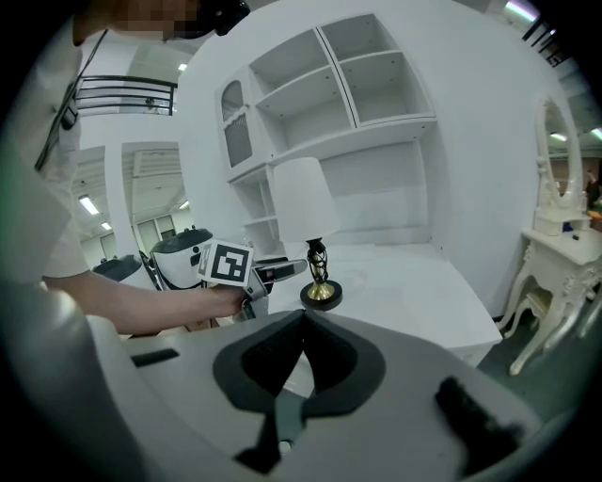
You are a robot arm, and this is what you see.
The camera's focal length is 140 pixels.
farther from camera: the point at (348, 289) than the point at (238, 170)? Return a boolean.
False
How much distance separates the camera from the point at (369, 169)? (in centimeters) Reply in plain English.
The point at (369, 169) is at a depth of 65.2 centimetres.
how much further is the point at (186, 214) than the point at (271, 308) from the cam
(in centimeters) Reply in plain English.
The difference in camera distance, the point at (186, 214) minus the point at (271, 308), is 369.3 centimetres.
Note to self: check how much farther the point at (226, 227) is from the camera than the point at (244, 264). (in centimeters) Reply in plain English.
Taking the point at (244, 264) as the reference, the point at (226, 227) is farther away by 106.7 centimetres.
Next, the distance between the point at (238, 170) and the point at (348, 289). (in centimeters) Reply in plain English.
The Euclidean distance from the point at (238, 170) to the point at (348, 289) measures 76.8 centimetres.
